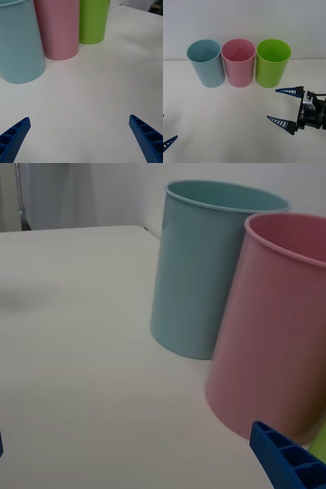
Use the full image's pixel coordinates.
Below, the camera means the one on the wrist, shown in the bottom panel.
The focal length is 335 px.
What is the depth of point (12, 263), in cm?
71.3
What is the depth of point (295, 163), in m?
0.510
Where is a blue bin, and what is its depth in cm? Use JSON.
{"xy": [208, 266], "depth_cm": 41.2}
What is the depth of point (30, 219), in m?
2.745
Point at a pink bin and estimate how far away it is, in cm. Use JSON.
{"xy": [281, 322], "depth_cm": 30.1}
